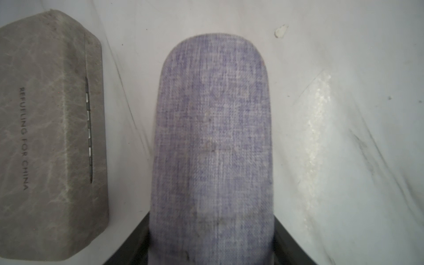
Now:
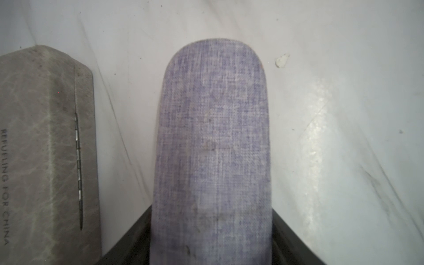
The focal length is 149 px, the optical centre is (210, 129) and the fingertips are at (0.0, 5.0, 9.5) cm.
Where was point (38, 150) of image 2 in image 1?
[53, 106]
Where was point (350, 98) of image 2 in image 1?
[343, 66]
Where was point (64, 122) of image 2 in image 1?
[76, 83]
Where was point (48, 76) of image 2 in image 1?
[62, 38]
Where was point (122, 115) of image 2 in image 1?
[128, 83]
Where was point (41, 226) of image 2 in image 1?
[56, 173]
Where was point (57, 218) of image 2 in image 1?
[71, 167]
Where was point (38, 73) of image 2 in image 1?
[53, 35]
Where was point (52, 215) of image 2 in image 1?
[66, 163]
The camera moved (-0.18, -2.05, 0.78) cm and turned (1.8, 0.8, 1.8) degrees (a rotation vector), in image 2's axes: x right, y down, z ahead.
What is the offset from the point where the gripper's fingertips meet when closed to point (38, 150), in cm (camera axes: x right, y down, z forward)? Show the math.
In image 1: (53, 106)
Lens distortion: small
With the camera's turn undone = (53, 106) rotated by (-1.8, -0.8, -1.8) degrees = (49, 115)
Shift in y = 115 - 150 = -35 px
Pixels from centre = 115 - 129 = -14 px
Depth = (focal length × move down - pixels from centre × move ahead) / shift = (149 × (-2.05) - (-14) × 0.78) / (-35) = (-305.45 - (-10.92)) / (-35) = -294.53 / (-35) = 8.4 cm
Right of the camera = (x - centre x) × depth / focal length = (38 - 210) × 8.4 / 149 = -9.7 cm
Down from the camera = (y - centre y) × depth / focal length = (150 - 129) × 8.4 / 149 = 1.2 cm
Offset = (right, down, depth) - fingertips = (-9.7, 1.2, 8.4) - (0.0, 5.0, 9.5) = (-9.7, -3.8, -1.1) cm
Between the fingers? no
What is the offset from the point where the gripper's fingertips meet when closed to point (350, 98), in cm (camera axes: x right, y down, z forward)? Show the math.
In image 1: (343, 66)
Lens distortion: small, but non-square pixels can throw off triangulation
Depth ≈ 9.4 cm
Right of the camera ≈ 8.9 cm
Down from the camera ≈ -1.8 cm
Offset = (right, down, depth) - fingertips = (8.9, -1.8, 9.4) - (0.0, 5.0, 9.5) = (8.9, -6.8, -0.1) cm
Between the fingers? no
